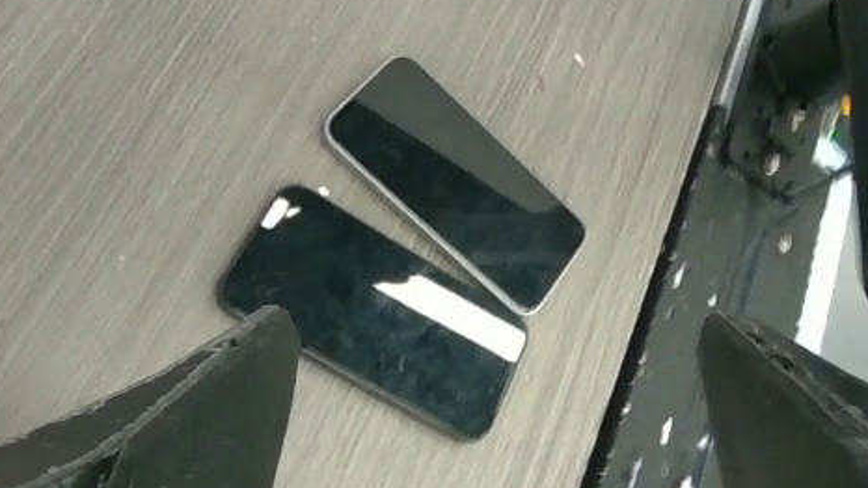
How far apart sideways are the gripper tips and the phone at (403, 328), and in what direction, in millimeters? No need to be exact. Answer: About 57 mm to the left.
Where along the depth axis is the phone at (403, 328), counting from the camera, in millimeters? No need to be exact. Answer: Estimated at 395 mm.
